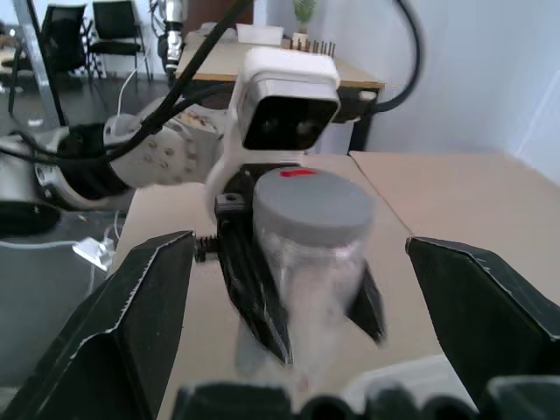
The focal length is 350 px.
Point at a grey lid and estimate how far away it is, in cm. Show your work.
Location: (311, 207)
Opposite edges: (255, 193), (371, 222)
Span in pixels = √((371 - 255)² + (222 - 193)²) = 120 px
Real span ≈ 4.5 cm
Depth = focal length · real span / span in pixels = 350 · 4.5 / 120 = 13.1 cm
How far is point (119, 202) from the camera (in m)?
0.298
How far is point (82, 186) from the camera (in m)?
0.275
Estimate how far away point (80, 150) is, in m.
0.263
